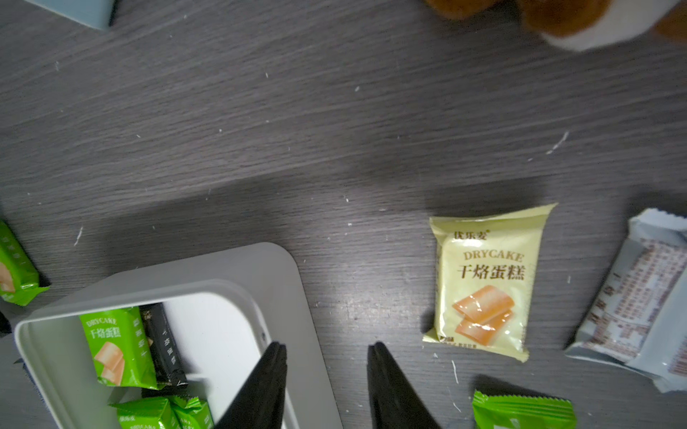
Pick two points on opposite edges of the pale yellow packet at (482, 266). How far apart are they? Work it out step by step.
Real size ≈ 7.0 cm
Endpoints: (468, 347), (491, 216)
Size in the image = √((491 − 468)² + (347 − 216)²) = 133 px
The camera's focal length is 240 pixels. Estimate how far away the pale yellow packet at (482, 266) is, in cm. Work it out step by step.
Depth = focal length × real size / size in the image = 240 × 7.0 / 133 = 12.6 cm
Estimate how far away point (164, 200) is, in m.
0.180
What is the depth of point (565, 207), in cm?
12.2
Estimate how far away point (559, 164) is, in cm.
11.9
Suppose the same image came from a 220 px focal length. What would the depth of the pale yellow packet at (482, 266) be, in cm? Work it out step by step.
Depth = focal length × real size / size in the image = 220 × 7.0 / 133 = 11.6 cm
